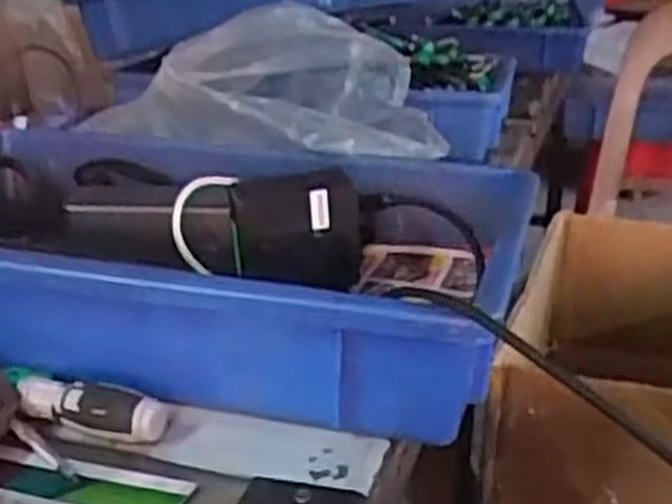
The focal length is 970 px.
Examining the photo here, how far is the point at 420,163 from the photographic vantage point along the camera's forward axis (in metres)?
0.72

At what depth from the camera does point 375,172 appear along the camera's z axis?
0.72 m

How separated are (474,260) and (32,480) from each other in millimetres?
367

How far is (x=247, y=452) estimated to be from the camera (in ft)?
1.50

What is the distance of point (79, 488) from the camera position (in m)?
0.42

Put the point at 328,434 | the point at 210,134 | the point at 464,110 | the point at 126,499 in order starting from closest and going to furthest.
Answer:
1. the point at 126,499
2. the point at 328,434
3. the point at 210,134
4. the point at 464,110

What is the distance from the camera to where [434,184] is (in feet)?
2.32

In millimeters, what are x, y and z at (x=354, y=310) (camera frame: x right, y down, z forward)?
(8, 26, 431)

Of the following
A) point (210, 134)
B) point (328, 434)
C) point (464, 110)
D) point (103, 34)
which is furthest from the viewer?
point (103, 34)

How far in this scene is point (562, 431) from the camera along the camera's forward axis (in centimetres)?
65.1

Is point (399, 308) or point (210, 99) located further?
point (210, 99)

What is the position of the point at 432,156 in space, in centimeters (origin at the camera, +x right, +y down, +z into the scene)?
(7.3, -7.2, 73.2)

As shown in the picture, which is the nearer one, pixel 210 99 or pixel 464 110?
pixel 210 99

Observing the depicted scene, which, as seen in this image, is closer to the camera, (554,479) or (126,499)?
(126,499)

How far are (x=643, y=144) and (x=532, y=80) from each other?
0.41 meters

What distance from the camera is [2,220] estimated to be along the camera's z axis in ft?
2.48

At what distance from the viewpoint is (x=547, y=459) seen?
0.66 metres

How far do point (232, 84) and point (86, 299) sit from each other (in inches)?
10.56

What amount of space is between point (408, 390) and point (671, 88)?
1.54 metres

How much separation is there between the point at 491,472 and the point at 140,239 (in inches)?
11.73

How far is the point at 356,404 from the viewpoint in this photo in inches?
18.14

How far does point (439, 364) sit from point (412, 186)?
0.973 ft

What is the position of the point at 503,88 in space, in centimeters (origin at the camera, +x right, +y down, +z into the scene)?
(17.6, -17.2, 102.7)
